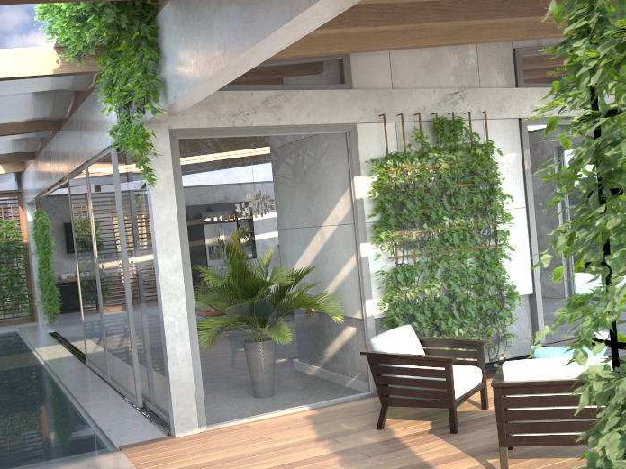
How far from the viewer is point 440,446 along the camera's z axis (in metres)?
5.86

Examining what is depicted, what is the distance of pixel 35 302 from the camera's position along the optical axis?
61.5ft

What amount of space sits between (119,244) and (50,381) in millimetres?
3475

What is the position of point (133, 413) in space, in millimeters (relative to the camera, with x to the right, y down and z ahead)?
(-1809, 1816, 8203)

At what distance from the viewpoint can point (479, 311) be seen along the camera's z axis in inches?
320

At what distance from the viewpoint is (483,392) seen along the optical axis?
6751 millimetres

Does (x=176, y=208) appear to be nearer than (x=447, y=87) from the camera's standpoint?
Yes

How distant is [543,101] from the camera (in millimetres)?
8622

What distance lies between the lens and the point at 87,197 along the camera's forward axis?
1019cm

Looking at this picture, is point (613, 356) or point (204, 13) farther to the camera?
point (204, 13)

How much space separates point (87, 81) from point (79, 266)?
11.2ft

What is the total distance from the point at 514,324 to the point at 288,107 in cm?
342

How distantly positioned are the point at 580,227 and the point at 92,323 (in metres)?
9.49

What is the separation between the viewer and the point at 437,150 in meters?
7.87

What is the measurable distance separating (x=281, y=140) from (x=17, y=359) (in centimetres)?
814

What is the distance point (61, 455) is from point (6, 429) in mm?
1571

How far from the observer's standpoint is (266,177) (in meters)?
7.38

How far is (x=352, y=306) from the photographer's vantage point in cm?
771

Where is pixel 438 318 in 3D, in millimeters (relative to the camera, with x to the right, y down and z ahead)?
(1221, 817, 7720)

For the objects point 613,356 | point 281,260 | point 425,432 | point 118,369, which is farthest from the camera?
point 118,369

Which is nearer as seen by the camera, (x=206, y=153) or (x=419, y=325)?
(x=206, y=153)

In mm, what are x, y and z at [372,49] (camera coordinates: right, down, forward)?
(540, -1679, 7229)

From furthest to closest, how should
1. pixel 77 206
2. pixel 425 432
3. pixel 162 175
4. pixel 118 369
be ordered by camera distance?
pixel 77 206 > pixel 118 369 > pixel 162 175 > pixel 425 432
